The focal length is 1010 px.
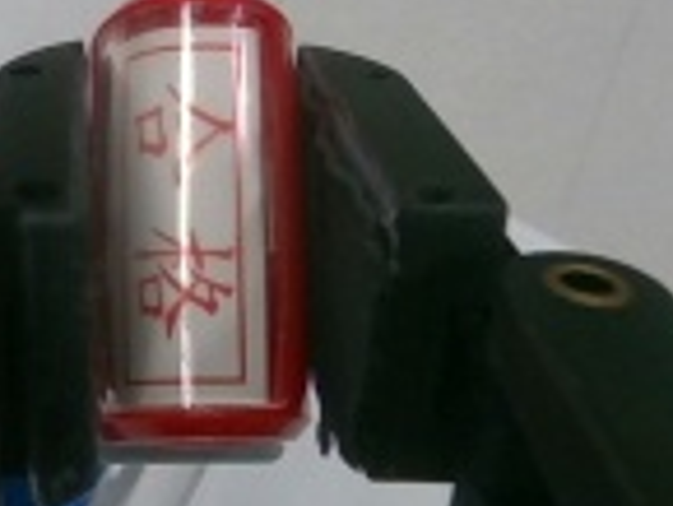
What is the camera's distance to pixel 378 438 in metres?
0.094

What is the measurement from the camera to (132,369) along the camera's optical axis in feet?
0.328

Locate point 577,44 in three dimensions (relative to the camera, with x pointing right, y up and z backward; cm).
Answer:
(6.6, 5.9, -30.4)

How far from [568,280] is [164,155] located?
41 mm

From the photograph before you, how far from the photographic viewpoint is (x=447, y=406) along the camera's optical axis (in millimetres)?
93

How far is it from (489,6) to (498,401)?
0.235 meters

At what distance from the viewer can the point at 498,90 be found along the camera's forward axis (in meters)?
0.290

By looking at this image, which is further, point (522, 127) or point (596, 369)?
point (522, 127)

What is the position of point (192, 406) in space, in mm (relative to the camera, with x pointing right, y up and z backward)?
(-14, -15, -100)

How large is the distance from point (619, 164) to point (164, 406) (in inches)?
8.30

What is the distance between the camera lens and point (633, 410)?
2.81 inches

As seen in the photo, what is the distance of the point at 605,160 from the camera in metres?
0.286

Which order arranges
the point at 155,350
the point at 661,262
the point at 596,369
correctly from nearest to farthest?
the point at 596,369, the point at 155,350, the point at 661,262

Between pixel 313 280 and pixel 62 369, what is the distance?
1.18 inches

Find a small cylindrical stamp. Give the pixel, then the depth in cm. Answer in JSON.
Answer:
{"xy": [197, 229], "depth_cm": 10.2}

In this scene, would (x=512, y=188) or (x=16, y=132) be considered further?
(x=512, y=188)

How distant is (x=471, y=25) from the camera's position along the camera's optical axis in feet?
0.980

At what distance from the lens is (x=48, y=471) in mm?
88
